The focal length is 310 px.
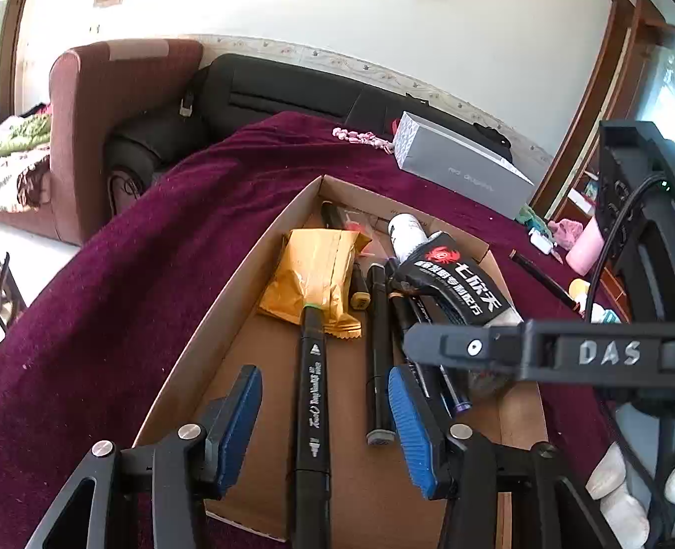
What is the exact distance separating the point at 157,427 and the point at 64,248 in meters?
1.484

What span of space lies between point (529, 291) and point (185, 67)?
67.45 inches

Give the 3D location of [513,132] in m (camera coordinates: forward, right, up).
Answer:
(1.517, 1.092, 0.894)

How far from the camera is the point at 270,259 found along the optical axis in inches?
7.90

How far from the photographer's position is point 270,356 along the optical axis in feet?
0.531

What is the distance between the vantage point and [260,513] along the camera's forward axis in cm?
9.6

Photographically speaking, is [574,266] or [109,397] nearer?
[109,397]

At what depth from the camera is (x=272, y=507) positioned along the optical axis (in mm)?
100

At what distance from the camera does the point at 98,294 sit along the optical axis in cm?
13.9

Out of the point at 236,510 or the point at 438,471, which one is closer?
the point at 438,471

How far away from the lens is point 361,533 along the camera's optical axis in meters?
0.100

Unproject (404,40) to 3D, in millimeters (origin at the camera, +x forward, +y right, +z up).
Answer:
(1274, 378, 1276)

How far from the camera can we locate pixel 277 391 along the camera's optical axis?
0.146 meters

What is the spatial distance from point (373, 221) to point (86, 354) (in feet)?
0.900

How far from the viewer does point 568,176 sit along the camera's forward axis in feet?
4.480

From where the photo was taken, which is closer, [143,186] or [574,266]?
[574,266]

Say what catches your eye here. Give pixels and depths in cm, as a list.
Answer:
- table (87,338): 11.9 cm
- green-capped marker (311,407): 11.3 cm

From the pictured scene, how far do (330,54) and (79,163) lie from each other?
132.7 cm
